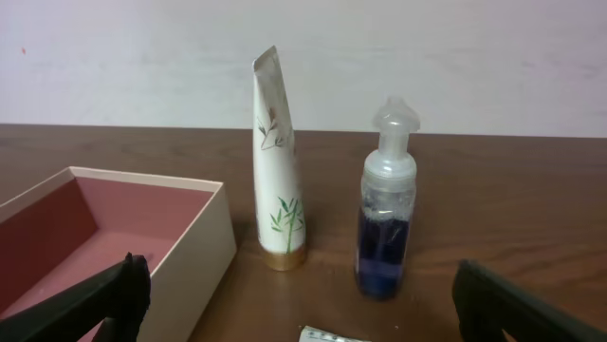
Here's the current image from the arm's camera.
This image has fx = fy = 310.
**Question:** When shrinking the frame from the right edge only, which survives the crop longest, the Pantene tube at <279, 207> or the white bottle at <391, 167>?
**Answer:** the Pantene tube

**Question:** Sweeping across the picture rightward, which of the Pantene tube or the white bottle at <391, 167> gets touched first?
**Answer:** the Pantene tube

